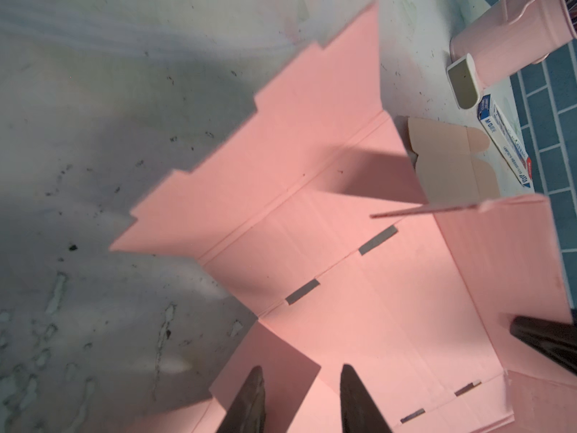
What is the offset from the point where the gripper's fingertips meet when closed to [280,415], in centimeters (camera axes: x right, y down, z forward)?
(-0.7, 0.7, -0.9)

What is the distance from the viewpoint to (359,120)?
9.1cm

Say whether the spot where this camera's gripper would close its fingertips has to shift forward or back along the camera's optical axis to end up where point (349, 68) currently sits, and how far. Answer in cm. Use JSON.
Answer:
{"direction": "back", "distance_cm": 2.0}

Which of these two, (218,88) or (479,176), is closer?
(218,88)

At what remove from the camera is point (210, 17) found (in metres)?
0.178

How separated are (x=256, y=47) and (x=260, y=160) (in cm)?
14.6

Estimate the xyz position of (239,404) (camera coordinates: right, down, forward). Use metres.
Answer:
(-0.015, 0.053, 0.070)

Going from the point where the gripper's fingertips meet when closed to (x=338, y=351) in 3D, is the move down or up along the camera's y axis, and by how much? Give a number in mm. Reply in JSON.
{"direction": "down", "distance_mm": 18}

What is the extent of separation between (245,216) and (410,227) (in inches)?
3.09

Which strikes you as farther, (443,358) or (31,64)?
(443,358)

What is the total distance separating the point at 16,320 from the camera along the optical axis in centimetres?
10.2

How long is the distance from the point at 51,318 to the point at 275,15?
23.5 cm

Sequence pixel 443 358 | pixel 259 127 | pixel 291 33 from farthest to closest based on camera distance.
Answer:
pixel 291 33 > pixel 443 358 > pixel 259 127

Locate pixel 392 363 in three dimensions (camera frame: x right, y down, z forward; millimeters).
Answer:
(67, 88, 146)

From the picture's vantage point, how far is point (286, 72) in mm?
64

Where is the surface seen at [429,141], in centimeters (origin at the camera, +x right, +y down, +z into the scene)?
(17.5, -8.5, 29.9)

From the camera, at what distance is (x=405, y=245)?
0.118 metres

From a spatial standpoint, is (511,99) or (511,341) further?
(511,99)

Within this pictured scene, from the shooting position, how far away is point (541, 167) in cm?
55.2

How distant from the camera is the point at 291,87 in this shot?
0.068 metres

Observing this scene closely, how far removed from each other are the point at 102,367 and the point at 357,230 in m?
0.131

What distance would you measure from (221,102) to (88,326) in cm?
13.7

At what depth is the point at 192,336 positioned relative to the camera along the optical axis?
0.130m

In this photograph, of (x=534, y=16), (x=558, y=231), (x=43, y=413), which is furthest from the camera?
(x=558, y=231)

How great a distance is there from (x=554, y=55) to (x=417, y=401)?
771mm

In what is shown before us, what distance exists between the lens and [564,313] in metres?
0.099

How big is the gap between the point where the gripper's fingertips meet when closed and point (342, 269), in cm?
5.2
